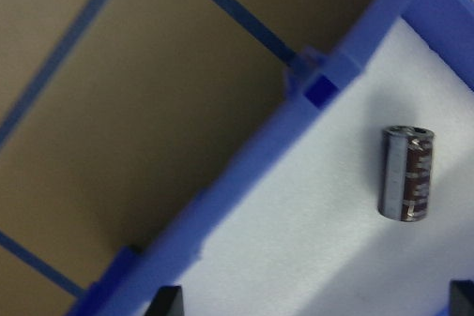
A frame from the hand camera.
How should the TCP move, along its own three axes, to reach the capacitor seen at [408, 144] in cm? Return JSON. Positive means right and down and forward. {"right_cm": 6.8, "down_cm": -3.9, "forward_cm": 11.7}
